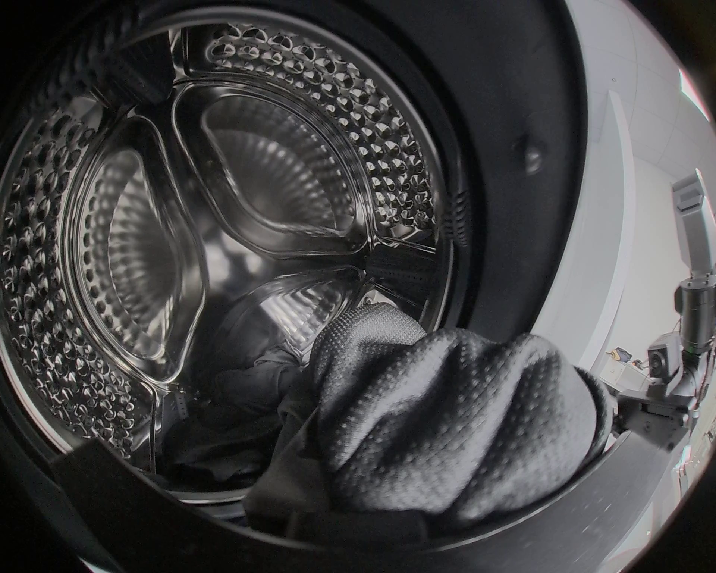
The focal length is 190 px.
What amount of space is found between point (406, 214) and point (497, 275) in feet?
0.718

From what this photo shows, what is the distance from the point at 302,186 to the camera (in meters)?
0.276

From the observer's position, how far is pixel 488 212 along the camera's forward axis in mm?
90

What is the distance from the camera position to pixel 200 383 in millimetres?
252

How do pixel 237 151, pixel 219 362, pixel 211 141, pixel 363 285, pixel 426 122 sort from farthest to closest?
pixel 363 285 > pixel 219 362 > pixel 237 151 > pixel 211 141 > pixel 426 122

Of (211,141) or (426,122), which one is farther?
(211,141)

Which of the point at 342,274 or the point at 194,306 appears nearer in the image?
the point at 194,306

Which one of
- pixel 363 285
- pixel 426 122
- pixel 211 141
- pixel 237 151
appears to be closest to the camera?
pixel 426 122

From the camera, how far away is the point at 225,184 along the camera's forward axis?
19.0 centimetres

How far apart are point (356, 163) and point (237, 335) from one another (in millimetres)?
356

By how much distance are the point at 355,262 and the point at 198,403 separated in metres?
0.361

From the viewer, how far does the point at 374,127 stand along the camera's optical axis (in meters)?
0.214

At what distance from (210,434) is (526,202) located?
1.030 ft

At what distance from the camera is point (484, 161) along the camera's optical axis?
73 millimetres

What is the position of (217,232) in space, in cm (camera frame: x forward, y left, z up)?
(19.8, 16.8, 6.5)

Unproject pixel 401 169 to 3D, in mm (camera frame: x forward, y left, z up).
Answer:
(250, -64, 168)

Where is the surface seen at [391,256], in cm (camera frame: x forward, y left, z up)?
(32.9, -5.7, 5.2)

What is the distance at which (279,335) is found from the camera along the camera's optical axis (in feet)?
1.142

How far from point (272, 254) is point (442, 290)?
218 millimetres

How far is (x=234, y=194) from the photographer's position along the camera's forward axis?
201mm

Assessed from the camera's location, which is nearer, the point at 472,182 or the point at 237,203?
the point at 472,182

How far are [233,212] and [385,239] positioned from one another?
0.261 m

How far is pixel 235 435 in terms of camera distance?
16.1 centimetres
